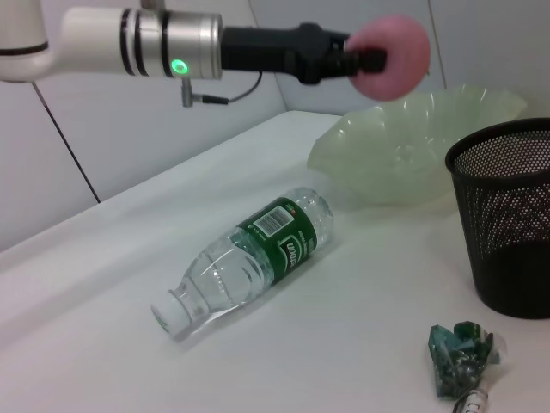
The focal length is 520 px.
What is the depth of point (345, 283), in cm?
43.6
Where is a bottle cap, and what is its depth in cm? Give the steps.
Location: (170, 314)
Endpoints: (159, 299), (184, 332)
Apparent size = √((184 - 159)² + (332 - 299)²) = 41 px
True size ≈ 3.3 cm
Distance from the camera = focal length · true size / apparent size = 520 · 3.3 / 41 = 41.9 cm
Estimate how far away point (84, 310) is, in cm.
54.7
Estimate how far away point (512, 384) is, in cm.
29.9
